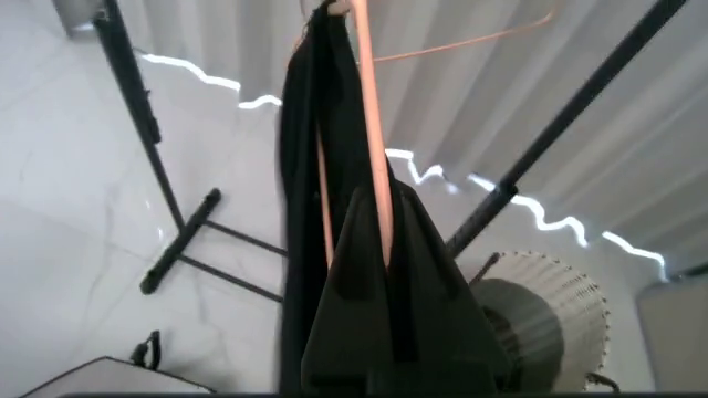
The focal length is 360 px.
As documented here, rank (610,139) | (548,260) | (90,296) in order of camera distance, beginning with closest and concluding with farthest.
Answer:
(548,260)
(90,296)
(610,139)

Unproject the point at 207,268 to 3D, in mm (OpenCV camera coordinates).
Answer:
(-458, 220, 1135)

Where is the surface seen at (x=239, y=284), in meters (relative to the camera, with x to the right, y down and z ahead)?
(-0.355, 0.271, 1.131)

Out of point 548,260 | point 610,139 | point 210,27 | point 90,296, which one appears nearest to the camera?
point 548,260

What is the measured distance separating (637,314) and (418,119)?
1.174m

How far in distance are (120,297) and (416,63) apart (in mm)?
1182

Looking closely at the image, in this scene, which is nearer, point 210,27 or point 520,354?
point 520,354

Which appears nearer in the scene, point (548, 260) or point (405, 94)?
point (548, 260)

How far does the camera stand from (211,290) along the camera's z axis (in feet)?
3.625

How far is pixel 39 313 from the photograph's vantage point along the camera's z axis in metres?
0.970

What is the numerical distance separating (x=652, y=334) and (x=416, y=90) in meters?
1.276

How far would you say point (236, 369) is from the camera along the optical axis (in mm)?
999

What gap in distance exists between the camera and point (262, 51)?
1398mm

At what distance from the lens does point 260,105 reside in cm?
156.9

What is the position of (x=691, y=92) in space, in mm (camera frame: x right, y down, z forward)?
(944, -296, 990)

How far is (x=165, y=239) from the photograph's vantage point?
116.2cm

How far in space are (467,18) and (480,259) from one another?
0.843 meters

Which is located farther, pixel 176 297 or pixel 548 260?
pixel 176 297

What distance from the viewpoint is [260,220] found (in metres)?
1.274

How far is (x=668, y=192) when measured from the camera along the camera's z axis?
123.0cm

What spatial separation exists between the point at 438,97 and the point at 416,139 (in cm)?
22.7

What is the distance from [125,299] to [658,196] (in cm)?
177.4

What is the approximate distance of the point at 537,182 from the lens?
1.448m
